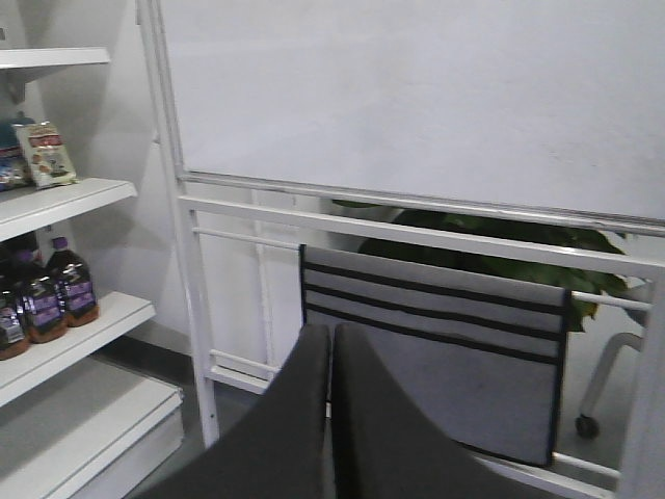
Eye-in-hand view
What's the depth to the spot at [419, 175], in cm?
71.6 centimeters from the camera.
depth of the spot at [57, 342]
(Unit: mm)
1230 millimeters, roughly.
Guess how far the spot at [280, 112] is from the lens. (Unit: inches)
33.0 inches or so.
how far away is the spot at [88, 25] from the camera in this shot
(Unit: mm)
Somewhere near 1310 millimeters.
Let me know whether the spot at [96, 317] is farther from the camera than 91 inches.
nope
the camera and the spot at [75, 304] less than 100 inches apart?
yep
